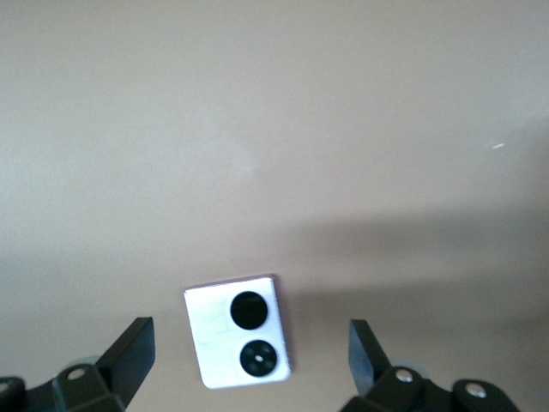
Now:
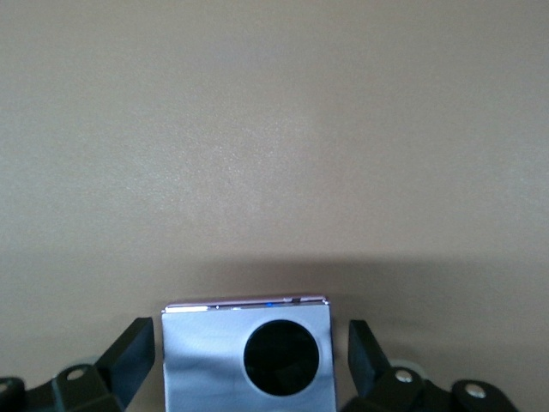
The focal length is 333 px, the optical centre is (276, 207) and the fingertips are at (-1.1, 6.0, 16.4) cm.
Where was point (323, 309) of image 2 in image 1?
[267, 281]
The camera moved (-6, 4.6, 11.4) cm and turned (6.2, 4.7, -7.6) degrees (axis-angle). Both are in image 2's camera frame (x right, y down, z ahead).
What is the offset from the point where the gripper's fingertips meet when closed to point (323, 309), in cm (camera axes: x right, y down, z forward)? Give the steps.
Match in image 1: (267, 281)
Lens distortion: small
With the camera's turn undone = (267, 281) rotated by (-6.2, -4.7, 7.6) degrees = (226, 317)
Disparity in x = 226 - 323 = -97 px
Pixels from centre = 226 - 276 = -50 px
Depth = (focal length · move right - pixels from centre · move ahead) / disparity = (333 · (-6) - (-50) · 11.4) / (-97) = (-1998 - (-570)) / (-97) = -1428 / (-97) = 14.7 cm
Right of the camera = (x - centre x) · depth / focal length = (323 - 276) · 14.7 / 333 = 2.1 cm
Down from the camera = (y - centre y) · depth / focal length = (309 - 207) · 14.7 / 333 = 4.5 cm
From the fingertips = (right, down, depth) - fingertips = (2.1, 4.5, 14.7) - (-1.1, 6.0, 16.4) = (3.2, -1.5, -1.7) cm
Between the fingers? maybe
